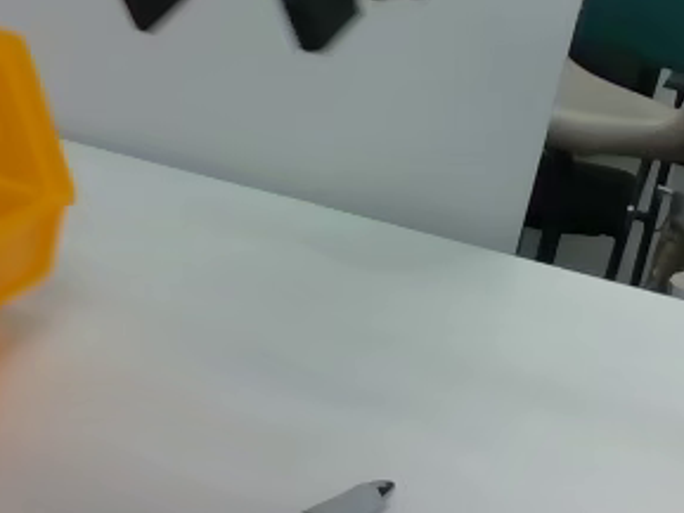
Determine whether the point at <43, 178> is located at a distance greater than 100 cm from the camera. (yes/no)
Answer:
no
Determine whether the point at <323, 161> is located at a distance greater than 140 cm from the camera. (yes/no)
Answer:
no
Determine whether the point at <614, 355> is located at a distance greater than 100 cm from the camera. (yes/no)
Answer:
no
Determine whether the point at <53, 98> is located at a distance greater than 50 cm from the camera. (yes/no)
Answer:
yes
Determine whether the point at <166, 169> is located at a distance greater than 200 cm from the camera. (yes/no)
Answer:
no
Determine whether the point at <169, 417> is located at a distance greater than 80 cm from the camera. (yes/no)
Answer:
no
